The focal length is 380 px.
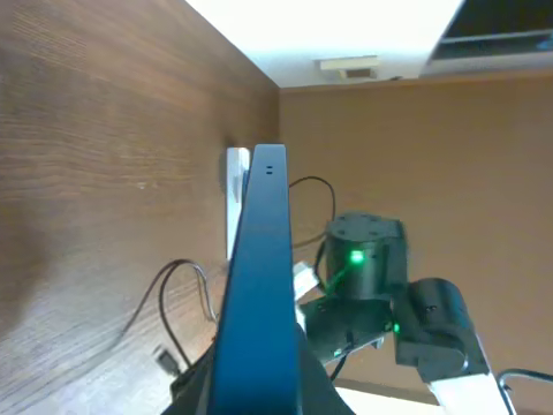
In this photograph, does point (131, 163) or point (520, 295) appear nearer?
point (131, 163)

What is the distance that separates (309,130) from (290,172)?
127 mm

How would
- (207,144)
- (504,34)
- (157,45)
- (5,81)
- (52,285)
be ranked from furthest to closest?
(504,34) > (207,144) > (157,45) > (52,285) > (5,81)

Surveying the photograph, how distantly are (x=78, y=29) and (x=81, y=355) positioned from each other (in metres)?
0.289

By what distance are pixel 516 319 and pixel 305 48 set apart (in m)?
0.829

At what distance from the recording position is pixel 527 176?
0.906 m

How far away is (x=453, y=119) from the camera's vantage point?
943mm

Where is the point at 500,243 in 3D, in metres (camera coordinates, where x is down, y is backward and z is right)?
(0.091, -0.933, 0.558)

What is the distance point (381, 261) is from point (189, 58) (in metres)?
0.389

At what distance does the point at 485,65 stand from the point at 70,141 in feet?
3.130

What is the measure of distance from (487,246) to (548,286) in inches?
6.51

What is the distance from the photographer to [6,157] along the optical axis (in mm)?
259

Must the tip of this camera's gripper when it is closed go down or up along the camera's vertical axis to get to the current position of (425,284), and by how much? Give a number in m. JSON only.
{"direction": "down", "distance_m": 0.039}

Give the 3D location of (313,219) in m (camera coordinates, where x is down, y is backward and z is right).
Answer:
(0.035, -1.067, 0.106)

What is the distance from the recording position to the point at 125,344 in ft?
1.285

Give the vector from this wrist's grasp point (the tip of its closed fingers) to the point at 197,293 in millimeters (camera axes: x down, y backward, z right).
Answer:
(95, -463, -116)

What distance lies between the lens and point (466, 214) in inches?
37.41

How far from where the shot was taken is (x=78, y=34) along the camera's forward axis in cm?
32.2

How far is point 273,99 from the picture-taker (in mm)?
979

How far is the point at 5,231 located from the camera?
25.9 centimetres

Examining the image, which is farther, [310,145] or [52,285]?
[310,145]

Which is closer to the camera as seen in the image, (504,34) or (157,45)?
(157,45)

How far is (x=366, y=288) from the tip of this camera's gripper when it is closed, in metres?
0.246

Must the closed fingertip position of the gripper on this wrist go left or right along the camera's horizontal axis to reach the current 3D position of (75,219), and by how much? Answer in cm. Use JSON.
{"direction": "left", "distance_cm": 17.4}

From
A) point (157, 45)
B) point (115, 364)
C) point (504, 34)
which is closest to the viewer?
point (115, 364)

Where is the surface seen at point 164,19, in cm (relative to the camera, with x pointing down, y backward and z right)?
(-23.2, -45.6, -13.8)

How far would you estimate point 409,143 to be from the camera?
97.7cm
